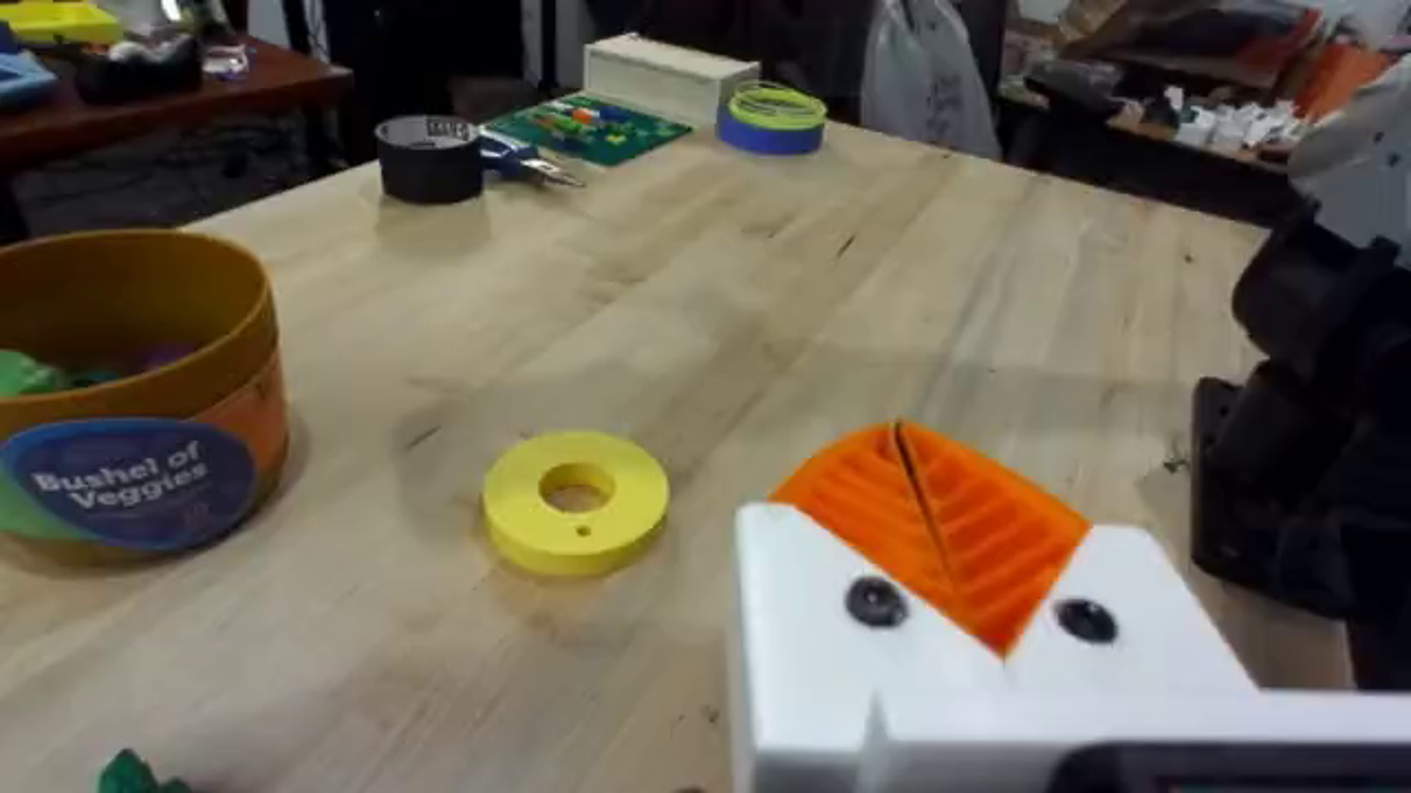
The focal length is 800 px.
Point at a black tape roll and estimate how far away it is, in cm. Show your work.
Location: (428, 144)
Endpoints: (380, 160), (479, 160)
Apparent size = 479 - 380 = 99 px
Physical size ≈ 8.0 cm
Distance from the camera = focal length * physical size / apparent size = 800 * 8.0 / 99 = 64.6 cm
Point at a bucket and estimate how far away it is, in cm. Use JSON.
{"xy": [139, 452], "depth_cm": 30.6}
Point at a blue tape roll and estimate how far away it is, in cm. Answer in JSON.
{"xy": [761, 142], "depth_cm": 86.0}
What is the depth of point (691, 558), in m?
0.380
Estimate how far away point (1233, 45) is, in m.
1.689
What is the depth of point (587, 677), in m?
0.322
